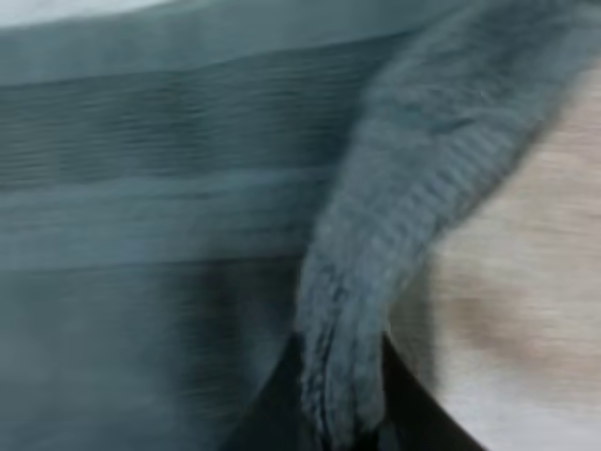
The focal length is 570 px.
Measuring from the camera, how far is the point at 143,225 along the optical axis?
130mm

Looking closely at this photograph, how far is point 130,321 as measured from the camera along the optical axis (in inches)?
5.27

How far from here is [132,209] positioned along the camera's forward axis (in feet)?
0.429

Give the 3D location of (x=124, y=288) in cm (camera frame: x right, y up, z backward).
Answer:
(-4.2, -1.3, -13.3)

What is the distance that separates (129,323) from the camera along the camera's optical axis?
13.4 centimetres

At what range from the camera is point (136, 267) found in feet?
0.431

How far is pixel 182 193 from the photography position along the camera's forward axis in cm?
12.9

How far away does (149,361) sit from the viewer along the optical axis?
0.136 meters

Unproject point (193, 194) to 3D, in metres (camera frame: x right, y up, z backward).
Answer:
(-0.025, 0.009, -0.128)

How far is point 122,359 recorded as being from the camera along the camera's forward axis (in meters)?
0.136

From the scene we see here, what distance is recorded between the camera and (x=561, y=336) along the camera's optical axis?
12.6 cm

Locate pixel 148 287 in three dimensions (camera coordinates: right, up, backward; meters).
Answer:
(-0.036, -0.012, -0.132)
